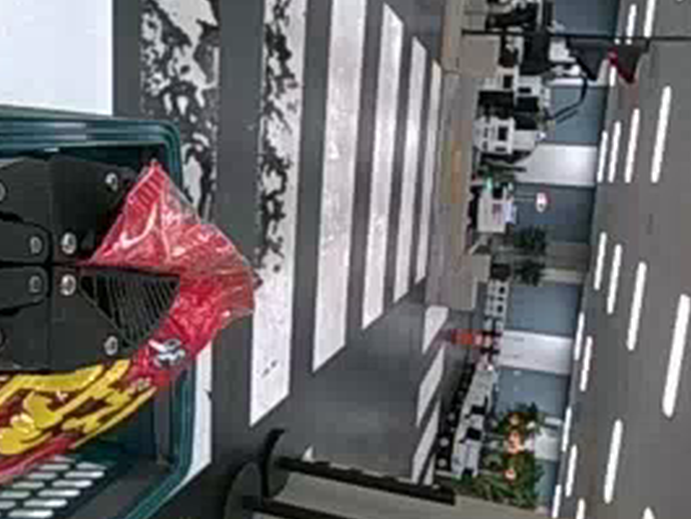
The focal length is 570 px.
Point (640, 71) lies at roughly 9.40 m from the camera.
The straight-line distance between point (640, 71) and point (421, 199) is 6.25 m.
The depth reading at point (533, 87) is 9.15 m.
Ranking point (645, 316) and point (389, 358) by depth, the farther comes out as point (645, 316).
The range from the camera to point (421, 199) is 5.59 m.
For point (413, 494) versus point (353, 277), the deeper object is point (353, 277).
